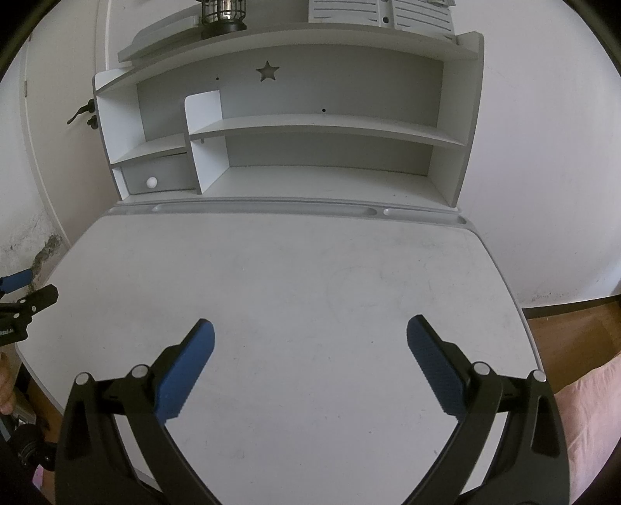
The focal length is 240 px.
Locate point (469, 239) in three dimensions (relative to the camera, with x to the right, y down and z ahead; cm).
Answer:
(24.7, -2.5, 31.3)

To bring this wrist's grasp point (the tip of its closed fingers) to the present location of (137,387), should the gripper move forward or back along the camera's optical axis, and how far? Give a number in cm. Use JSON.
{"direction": "back", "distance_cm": 7.6}

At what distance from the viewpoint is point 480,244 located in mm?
304

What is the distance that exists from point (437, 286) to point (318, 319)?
144 mm

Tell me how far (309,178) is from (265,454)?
450mm

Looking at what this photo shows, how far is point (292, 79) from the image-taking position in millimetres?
385

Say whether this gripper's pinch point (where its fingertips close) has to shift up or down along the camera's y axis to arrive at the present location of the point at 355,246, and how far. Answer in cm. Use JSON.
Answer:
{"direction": "up", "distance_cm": 4.8}

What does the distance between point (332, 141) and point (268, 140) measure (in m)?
0.141

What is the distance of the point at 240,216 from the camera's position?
357mm

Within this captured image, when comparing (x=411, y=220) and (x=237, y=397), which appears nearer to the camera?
(x=237, y=397)

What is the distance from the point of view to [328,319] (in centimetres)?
22.0

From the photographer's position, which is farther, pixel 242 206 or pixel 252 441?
pixel 242 206

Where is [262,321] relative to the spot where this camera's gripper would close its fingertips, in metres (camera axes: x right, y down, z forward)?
(-0.048, 0.025, 0.088)

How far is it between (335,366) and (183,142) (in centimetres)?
46.0

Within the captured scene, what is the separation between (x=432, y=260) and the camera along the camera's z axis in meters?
0.279

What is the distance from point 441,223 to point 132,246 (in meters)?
0.503

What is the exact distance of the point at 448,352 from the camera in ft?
0.241

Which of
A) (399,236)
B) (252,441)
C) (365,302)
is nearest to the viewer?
(252,441)

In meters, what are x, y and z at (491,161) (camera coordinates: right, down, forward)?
(0.495, -0.260, 0.479)

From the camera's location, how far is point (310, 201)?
15.23 inches

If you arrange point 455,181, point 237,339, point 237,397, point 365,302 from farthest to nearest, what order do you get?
point 455,181
point 365,302
point 237,339
point 237,397

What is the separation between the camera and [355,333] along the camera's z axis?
0.677 feet

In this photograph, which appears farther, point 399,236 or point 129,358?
point 399,236

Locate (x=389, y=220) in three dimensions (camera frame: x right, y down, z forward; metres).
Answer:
(0.118, -0.054, 0.347)

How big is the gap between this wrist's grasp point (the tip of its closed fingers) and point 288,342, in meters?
0.084

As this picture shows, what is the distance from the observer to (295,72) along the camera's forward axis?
37.5cm

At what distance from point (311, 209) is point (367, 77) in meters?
0.306
